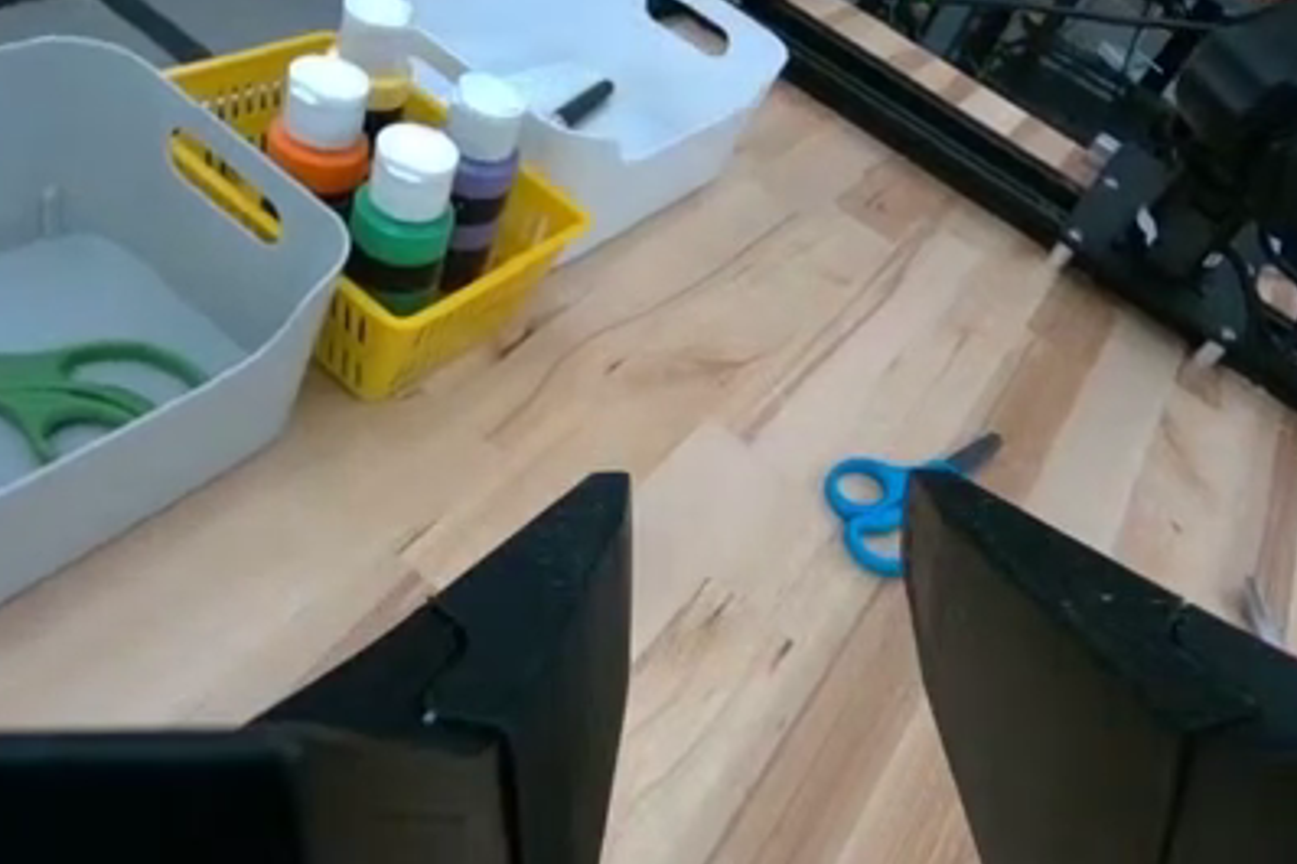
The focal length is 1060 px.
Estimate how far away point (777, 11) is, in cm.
76.1
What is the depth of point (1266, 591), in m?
0.501
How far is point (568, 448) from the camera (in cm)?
41.3
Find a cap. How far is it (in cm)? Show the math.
Pixel: (415, 151)
Endpoints: (405, 221), (421, 127)
Apparent span = sqrt((421 - 405)**2 + (221 - 127)**2) = 95 px
Actual span ~ 3.1 cm
Distance = focal length * actual span / apparent span = 1060 * 3.1 / 95 = 34.6 cm
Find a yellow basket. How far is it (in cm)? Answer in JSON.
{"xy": [379, 350], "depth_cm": 36.2}
